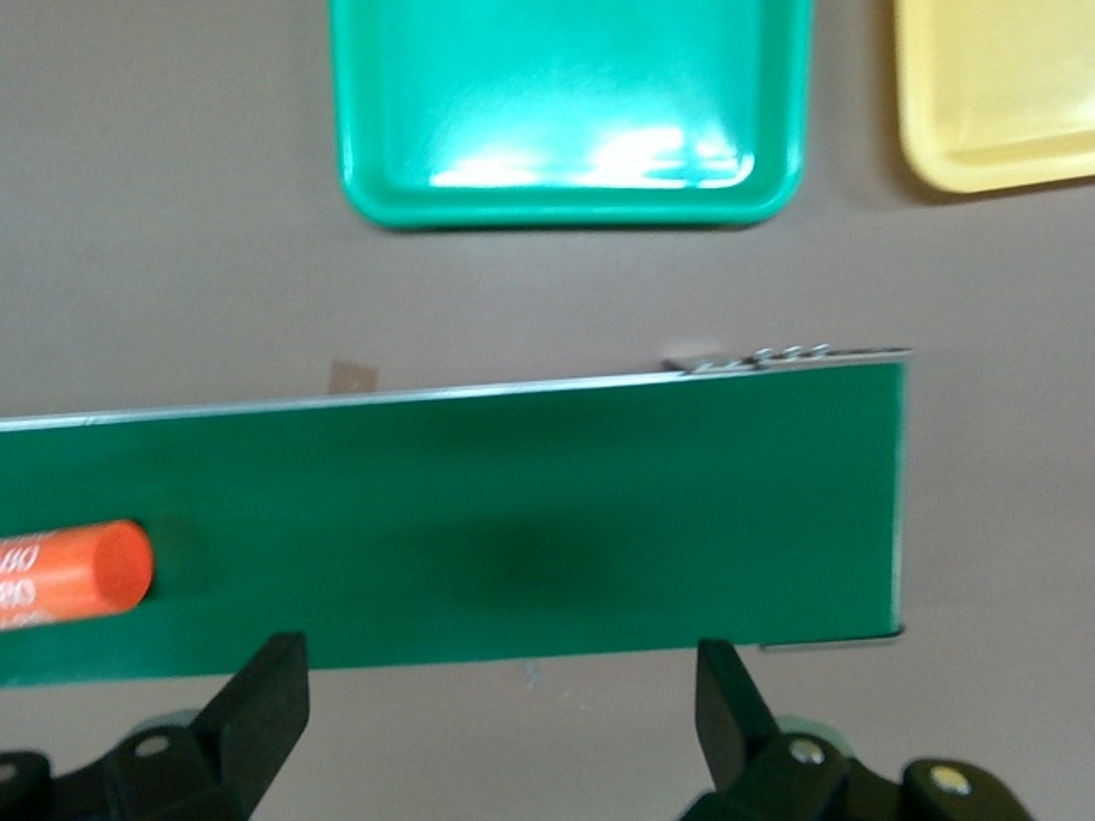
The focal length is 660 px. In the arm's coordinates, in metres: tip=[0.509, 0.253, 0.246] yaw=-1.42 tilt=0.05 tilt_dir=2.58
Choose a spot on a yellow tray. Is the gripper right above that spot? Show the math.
Yellow tray: pixel (994, 76)
Going straight down, the gripper lands at: (538, 476)
Offset right in the picture ≈ 0.254 m
Offset up in the picture ≈ 0.212 m
Picture right, in the arm's axes = (cos(yaw), sin(yaw)) = (cos(-1.42), sin(-1.42)) = (0.150, -0.989)
Picture up, in the arm's axes = (-sin(yaw), cos(yaw)) = (0.989, 0.150)
Move = offset right * picture right + offset up * picture up = 0.254 * (0.150, -0.989) + 0.212 * (0.989, 0.150) = (0.248, -0.219) m
New position = tip + move = (0.509, 0.253) + (0.248, -0.219) = (0.757, 0.034) m
Distance to move = sqrt(0.248^2 + (-0.219)^2) = 0.331 m
Lined up (within 0.02 m)? 0.331 >= 0.02, so no
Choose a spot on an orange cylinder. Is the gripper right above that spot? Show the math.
Orange cylinder: pixel (89, 572)
Going straight down, the gripper lands at: (538, 476)
Offset right in the picture ≈ -0.221 m
Offset up in the picture ≈ -0.040 m
Picture right, in the arm's axes = (cos(yaw), sin(yaw)) = (cos(-1.42), sin(-1.42)) = (0.150, -0.989)
Picture up, in the arm's axes = (-sin(yaw), cos(yaw)) = (0.989, 0.150)
Move = offset right * picture right + offset up * picture up = -0.221 * (0.150, -0.989) + (-0.040) * (0.989, 0.150) = (-0.073, 0.213) m
New position = tip + move = (0.509, 0.253) + (-0.073, 0.213) = (0.436, 0.466) m
Distance to move = sqrt((-0.073)^2 + 0.213^2) = 0.225 m
Lined up (within 0.02 m)? 0.225 >= 0.02, so no
